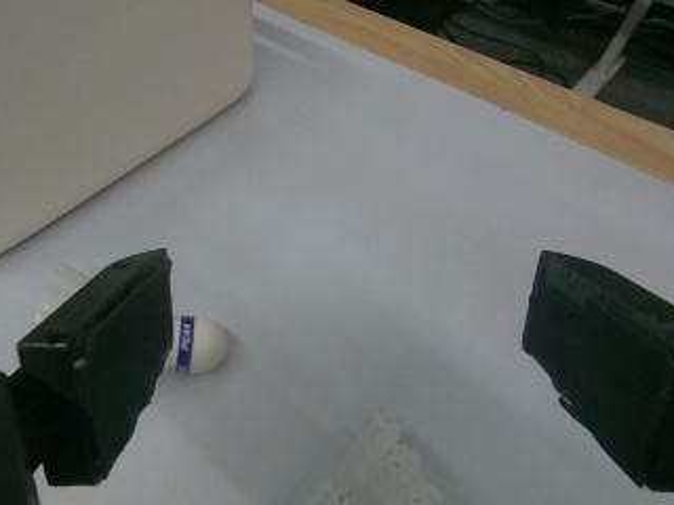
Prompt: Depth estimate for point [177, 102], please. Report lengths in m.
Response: 0.28

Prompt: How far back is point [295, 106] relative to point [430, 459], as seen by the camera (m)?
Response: 0.14

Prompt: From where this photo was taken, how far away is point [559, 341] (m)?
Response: 0.09

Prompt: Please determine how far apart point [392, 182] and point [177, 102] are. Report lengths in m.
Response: 0.15

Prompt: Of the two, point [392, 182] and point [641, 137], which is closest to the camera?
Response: point [392, 182]

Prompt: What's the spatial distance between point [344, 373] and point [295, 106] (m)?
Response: 0.21

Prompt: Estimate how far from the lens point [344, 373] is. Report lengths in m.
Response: 0.23

